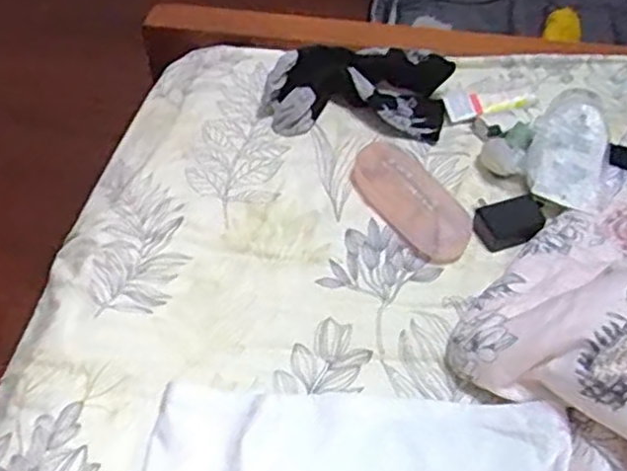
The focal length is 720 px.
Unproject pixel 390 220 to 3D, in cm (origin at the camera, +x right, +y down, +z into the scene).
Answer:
(8.0, -1.5, 73.9)

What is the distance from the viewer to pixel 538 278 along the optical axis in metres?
0.660

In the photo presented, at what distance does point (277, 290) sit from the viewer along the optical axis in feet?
2.233

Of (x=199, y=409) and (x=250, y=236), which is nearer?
(x=199, y=409)

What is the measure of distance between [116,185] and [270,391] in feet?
1.092

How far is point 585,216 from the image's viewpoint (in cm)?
72.3

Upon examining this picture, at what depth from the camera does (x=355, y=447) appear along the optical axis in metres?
0.566

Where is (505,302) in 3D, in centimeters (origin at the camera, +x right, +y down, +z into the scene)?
(16.9, 5.9, 62.3)

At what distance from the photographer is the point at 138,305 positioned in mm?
661

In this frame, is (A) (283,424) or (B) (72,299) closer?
(A) (283,424)

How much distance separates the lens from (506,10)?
2.535m

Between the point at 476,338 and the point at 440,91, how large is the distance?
38.3 centimetres

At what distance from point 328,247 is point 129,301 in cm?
19.7

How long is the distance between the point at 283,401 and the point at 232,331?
0.290 ft

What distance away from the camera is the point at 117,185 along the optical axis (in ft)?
2.621

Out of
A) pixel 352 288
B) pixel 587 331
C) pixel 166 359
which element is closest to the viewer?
pixel 587 331

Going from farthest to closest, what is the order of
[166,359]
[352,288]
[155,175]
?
[155,175], [352,288], [166,359]

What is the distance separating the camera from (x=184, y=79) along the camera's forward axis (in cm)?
93.2

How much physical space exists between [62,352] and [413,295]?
322 mm

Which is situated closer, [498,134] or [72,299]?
[72,299]

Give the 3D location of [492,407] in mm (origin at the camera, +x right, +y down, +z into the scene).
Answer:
(148, 143, 585)

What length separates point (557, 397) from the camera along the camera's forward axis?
57.0 centimetres

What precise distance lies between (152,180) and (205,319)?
0.214 meters
